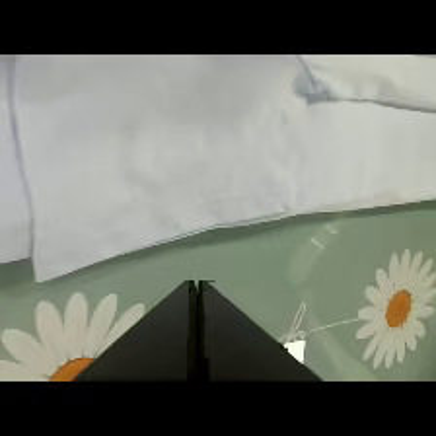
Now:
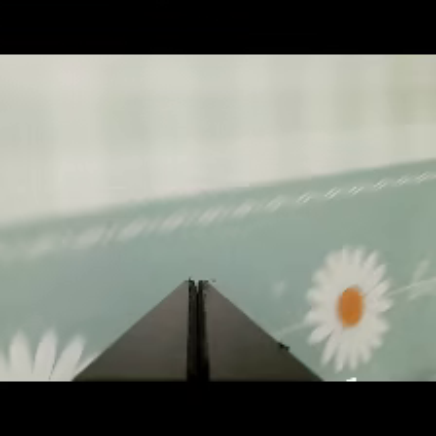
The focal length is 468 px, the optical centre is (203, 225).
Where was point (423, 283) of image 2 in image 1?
out of view
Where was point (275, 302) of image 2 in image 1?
[334, 295]
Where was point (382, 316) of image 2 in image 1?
[422, 321]
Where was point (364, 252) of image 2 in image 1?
[425, 254]
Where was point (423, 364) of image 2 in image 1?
out of view
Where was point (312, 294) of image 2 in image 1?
[369, 292]
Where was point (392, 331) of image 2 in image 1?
[427, 336]
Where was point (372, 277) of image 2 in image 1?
[425, 281]
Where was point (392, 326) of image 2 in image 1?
[429, 330]
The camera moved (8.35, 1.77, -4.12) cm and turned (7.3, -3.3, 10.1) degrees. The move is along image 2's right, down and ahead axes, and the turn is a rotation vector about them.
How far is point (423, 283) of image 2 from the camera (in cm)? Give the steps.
Same point in image 1: out of view, so can't triangulate
Depth by eye ≈ 52.9 cm
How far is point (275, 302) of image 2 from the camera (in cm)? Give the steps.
Same point in image 1: (334, 295)
Lens distortion: small
With the camera's turn undone = (334, 295) rotated by (-7.3, 3.3, -10.1) degrees = (383, 331)
Parallax in x = 383 - 275 = 108 px
Pixels from centre = 383 - 203 = 180 px
Depth = (focal length * move right - pixels from centre * move ahead) / parallax = (468 * 8.35 - 180 * (-4.12)) / 108 = (3907.8 - (-741.6)) / 108 = 4649.4 / 108 = 43.0 cm
